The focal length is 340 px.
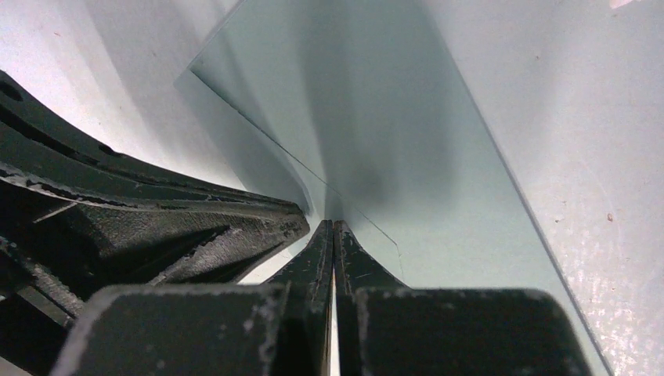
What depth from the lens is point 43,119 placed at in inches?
4.53

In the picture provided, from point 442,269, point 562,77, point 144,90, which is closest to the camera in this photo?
point 562,77

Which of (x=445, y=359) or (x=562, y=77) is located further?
(x=562, y=77)

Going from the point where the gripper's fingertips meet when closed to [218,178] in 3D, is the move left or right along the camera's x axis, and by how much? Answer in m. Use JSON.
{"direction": "left", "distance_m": 0.058}

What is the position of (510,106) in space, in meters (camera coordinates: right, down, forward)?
(0.051, -0.024, 0.096)

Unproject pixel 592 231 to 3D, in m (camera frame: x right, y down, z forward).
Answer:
(0.079, 0.013, 0.102)

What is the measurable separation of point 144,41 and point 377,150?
11.5 centimetres

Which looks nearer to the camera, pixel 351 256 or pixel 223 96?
pixel 351 256

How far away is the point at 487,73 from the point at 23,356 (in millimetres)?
164

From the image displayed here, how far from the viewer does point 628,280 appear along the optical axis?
10.4 centimetres

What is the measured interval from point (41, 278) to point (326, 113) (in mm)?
105

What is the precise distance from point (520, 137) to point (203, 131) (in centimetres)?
13.1

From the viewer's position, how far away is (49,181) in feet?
0.307

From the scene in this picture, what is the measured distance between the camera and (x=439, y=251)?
13.1cm

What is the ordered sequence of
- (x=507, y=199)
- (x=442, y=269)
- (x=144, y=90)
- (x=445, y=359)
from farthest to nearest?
(x=144, y=90), (x=442, y=269), (x=507, y=199), (x=445, y=359)

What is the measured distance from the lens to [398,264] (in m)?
0.144

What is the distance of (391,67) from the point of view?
106 millimetres

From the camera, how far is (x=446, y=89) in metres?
0.102

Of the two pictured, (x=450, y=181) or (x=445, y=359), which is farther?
(x=450, y=181)

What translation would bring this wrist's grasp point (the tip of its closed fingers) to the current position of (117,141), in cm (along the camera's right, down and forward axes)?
(-12.6, -4.5, 4.5)

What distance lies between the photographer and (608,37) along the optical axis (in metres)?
0.080

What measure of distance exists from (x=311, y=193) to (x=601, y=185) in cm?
10.0

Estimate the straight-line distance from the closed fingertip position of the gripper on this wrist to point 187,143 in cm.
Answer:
8.5

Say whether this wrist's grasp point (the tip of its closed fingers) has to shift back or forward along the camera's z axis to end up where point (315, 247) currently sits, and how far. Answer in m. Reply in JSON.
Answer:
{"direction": "back", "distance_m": 0.042}

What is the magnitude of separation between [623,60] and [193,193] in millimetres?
134

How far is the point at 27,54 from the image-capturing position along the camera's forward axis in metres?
0.194

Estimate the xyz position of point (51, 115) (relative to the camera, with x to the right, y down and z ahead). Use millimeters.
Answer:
(-103, -27, 121)
